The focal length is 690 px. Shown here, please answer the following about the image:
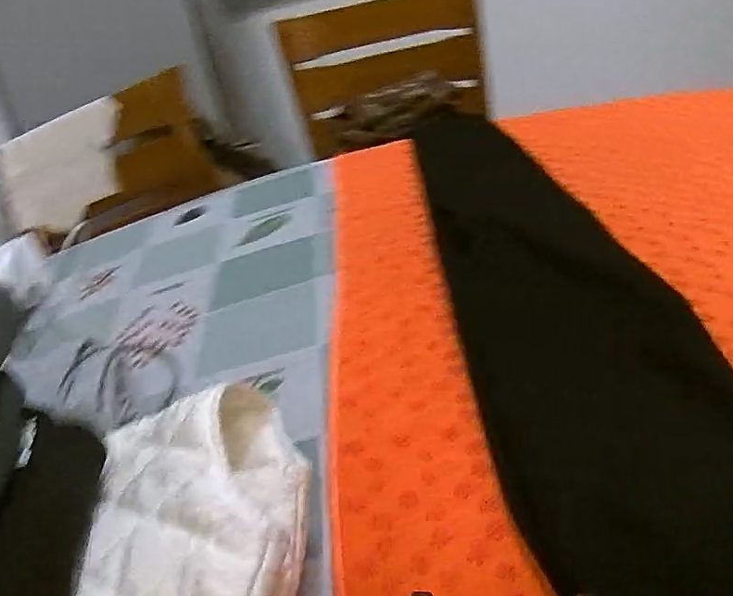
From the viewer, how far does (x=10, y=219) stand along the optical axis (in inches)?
47.60

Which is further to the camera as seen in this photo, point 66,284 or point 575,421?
point 66,284

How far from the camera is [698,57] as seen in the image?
2.022m

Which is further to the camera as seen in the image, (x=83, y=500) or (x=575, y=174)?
(x=575, y=174)

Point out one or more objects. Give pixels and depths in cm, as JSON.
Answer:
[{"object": "long black fabric garment", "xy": [609, 371], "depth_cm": 38.7}]

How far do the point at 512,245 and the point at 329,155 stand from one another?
3.071 feet

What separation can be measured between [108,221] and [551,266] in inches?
40.08

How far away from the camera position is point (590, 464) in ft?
1.073

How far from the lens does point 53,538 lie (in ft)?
0.915

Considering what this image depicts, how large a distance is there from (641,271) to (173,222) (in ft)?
1.860

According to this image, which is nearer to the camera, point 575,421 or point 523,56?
point 575,421

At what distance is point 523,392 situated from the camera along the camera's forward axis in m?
0.392

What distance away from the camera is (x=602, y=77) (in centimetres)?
205.8

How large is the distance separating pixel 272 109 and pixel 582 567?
55.13 inches

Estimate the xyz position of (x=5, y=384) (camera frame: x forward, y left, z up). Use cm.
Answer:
(31.4, 18.4, -3.3)

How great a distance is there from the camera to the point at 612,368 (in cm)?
38.8

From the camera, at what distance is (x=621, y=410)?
35.7 cm

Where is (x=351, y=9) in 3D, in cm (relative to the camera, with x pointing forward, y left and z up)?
(134.8, 5.3, 59.6)
